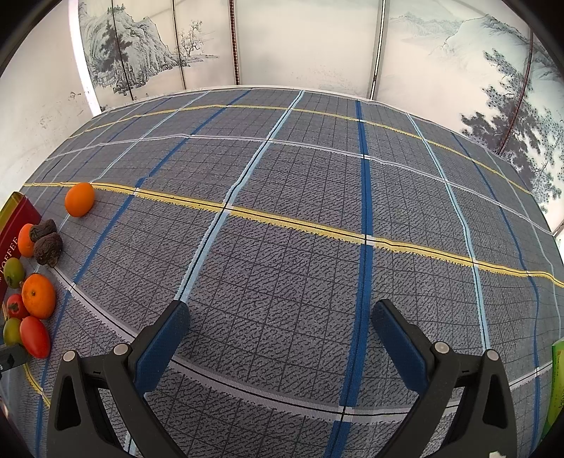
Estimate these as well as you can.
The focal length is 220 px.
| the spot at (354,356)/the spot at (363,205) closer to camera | the spot at (354,356) |
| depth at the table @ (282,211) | 6.1 inches |
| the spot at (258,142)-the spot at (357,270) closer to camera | the spot at (357,270) |
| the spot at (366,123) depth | 10.2 inches |
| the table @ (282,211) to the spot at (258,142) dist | 4.2 inches |
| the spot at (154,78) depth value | 33.5 inches |
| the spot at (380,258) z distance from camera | 5.1 inches |
